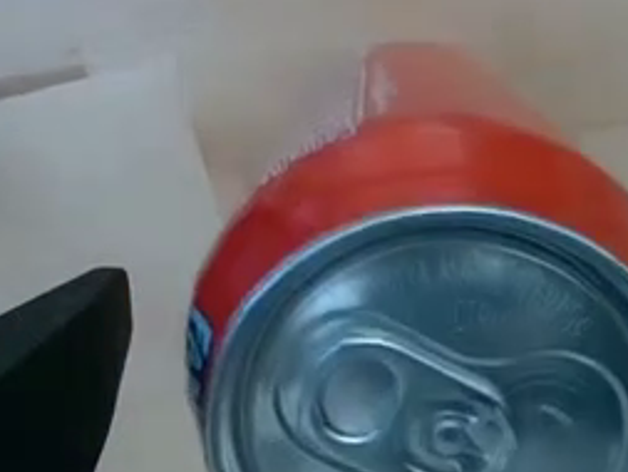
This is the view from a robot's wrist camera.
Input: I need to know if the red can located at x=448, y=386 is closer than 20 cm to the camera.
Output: Yes
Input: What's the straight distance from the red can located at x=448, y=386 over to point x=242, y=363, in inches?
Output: Close to 0.9 in.
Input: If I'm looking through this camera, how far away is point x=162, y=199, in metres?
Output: About 0.213 m.
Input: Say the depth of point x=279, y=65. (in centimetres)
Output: Roughly 19.9 cm.
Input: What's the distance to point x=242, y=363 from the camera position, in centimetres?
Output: Approximately 9.1 cm.
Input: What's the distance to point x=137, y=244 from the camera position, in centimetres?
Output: The camera is 21.8 cm from point x=137, y=244.
